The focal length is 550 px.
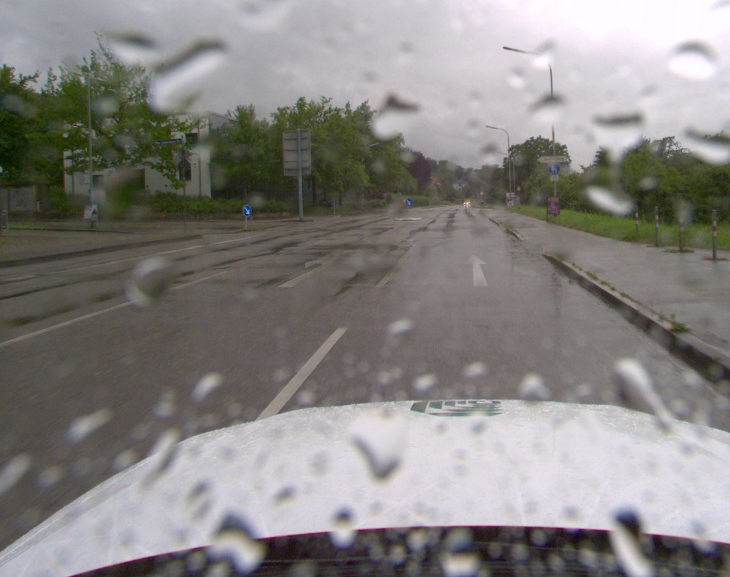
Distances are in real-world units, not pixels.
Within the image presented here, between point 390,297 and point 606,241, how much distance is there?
351 inches

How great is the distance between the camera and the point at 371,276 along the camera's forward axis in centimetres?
1073

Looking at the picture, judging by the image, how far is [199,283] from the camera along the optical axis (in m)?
10.6

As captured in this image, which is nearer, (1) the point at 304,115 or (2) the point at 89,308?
(2) the point at 89,308

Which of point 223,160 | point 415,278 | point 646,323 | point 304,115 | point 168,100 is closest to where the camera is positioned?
point 646,323

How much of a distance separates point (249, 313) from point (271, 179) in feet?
157

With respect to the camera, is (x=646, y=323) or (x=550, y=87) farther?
(x=550, y=87)

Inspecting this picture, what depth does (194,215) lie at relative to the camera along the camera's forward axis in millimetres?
47165

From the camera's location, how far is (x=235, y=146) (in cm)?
4974

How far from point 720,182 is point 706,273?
5086 cm

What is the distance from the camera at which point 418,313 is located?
733 centimetres

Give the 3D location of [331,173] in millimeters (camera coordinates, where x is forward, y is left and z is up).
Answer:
(54800, 3099, 11422)

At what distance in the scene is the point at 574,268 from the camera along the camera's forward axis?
999 centimetres

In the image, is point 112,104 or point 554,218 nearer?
point 554,218

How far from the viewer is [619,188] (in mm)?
48397

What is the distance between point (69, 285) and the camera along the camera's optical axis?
11.1 meters

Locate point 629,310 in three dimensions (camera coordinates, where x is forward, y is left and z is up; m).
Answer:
(6.76, -3.38, -0.29)

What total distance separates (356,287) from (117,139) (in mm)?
37853

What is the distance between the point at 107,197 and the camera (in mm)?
55665

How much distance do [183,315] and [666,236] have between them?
448 inches

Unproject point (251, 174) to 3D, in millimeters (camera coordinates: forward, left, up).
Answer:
(49465, 9652, 10079)

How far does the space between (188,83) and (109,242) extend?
98.4 feet

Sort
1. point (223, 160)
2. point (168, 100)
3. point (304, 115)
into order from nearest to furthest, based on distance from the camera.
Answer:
1. point (168, 100)
2. point (223, 160)
3. point (304, 115)
